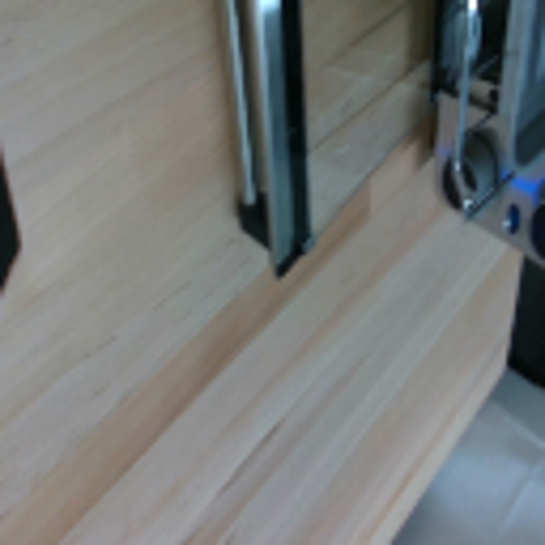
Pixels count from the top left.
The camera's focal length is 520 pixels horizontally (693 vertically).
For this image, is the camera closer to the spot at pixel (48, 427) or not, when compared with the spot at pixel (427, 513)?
Yes
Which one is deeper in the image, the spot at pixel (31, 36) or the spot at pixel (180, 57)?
The spot at pixel (180, 57)
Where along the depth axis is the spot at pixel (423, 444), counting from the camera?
~25.0 inches
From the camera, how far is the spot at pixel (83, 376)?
~10.6 inches
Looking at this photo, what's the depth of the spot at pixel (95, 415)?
~11.1 inches
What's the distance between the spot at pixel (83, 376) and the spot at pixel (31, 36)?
~4.9 inches
